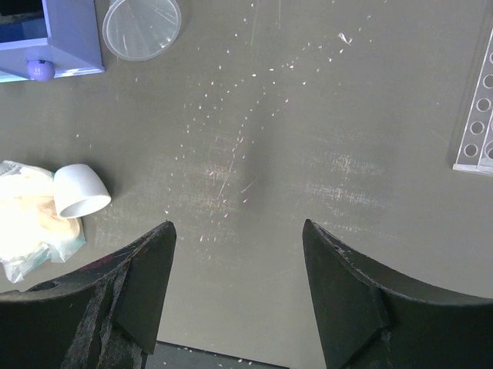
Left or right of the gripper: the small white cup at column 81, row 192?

left

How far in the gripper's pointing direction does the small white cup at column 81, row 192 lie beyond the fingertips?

80 millimetres

